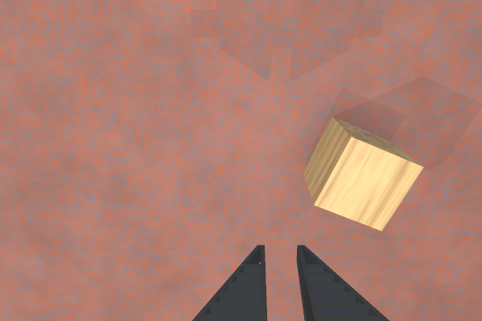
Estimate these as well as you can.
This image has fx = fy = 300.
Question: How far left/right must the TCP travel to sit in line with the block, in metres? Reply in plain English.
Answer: The left/right displacement of the block relative to the tool tip is 0.063 m to the right.

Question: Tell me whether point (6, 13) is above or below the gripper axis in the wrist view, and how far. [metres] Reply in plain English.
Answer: On the wrist cam picture, point (6, 13) is away from where the fingers aim, vertically, by 0.109 m up.

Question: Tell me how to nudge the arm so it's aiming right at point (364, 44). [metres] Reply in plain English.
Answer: The planar move that aligns the end effector with point (364, 44) is 0.075 m to the right and 0.086 m up.

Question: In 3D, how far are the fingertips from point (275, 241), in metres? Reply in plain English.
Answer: Point (275, 241) sits 0.178 m from the gripper's fingertips.

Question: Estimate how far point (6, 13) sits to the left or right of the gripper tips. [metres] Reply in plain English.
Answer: The left/right displacement of point (6, 13) relative to the tool tip is 0.212 m to the left.

